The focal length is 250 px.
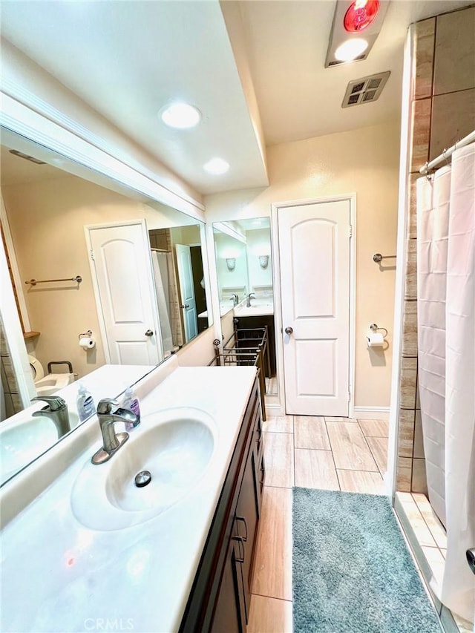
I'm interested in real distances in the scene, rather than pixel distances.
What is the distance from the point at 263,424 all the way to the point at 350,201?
221 cm

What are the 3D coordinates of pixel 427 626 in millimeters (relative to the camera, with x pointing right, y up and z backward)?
(788, -1288, -1035)

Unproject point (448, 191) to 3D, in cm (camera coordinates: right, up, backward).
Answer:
(87, 52, -102)

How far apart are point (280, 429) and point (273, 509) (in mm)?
827

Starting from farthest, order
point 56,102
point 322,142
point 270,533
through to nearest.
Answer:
point 322,142 > point 270,533 > point 56,102

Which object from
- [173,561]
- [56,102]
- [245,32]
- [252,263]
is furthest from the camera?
[252,263]

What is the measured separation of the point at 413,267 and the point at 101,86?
159 cm

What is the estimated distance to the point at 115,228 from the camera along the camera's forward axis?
1.25m

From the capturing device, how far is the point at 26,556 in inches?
22.6

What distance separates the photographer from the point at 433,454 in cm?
125

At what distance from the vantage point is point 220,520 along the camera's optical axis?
0.72 m

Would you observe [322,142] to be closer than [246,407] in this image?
No

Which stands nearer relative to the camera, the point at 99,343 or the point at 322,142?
the point at 99,343

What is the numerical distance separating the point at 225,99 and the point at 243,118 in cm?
16

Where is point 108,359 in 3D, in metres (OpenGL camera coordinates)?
(-0.60, -0.20, -1.16)

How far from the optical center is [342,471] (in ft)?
6.06

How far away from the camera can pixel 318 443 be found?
7.08ft

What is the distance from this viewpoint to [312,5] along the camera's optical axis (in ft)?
3.37

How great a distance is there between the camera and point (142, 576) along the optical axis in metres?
0.51

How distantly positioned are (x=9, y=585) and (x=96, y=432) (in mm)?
462

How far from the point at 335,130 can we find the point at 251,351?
2105 millimetres

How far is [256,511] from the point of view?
4.26 ft

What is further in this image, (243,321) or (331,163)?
(243,321)
